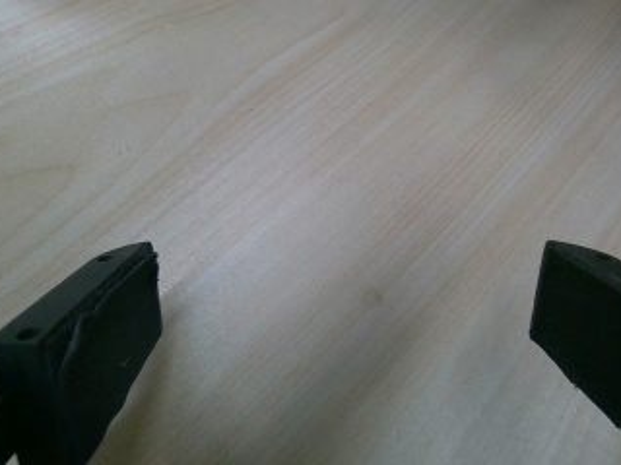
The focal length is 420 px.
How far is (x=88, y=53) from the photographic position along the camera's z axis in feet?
0.437

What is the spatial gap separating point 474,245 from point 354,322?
0.047m

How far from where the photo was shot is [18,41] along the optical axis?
5.12 inches

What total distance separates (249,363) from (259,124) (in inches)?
2.88

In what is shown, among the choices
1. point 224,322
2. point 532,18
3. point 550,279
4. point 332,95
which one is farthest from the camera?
point 532,18

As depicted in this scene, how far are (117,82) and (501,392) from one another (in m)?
0.147

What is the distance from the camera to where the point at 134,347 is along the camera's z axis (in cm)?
7.8

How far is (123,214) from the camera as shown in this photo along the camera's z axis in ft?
0.381

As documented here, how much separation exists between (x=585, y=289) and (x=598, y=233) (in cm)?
8.2

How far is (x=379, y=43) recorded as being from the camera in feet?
0.515

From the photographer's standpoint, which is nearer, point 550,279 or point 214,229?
point 550,279

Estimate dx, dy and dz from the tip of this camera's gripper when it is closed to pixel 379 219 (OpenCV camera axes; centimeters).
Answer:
(1.3, -1.1, 1.6)

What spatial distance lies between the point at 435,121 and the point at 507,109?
0.102 ft

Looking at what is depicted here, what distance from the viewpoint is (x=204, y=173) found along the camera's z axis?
12.5 cm

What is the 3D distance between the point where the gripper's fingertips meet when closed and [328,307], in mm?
14

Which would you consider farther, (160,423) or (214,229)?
(214,229)

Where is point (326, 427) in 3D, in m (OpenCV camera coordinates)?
(0.004, 0.049, 0.106)

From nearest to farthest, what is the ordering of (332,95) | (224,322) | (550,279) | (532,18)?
(550,279)
(224,322)
(332,95)
(532,18)

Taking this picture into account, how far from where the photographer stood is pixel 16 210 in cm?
11.1

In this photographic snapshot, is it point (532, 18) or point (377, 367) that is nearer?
point (377, 367)

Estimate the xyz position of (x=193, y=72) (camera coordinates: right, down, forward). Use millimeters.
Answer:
(-39, -53, 138)

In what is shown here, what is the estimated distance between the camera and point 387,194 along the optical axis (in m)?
0.134

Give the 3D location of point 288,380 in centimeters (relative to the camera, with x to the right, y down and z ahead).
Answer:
(-0.6, 3.8, 10.8)

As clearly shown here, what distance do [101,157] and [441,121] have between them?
0.367 ft

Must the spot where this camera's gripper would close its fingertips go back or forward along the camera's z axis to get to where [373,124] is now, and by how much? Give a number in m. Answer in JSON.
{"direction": "forward", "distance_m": 0.029}

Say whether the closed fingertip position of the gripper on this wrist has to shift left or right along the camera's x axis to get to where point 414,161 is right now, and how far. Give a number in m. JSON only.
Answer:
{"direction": "right", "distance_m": 0.026}

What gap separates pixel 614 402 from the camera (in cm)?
7.2
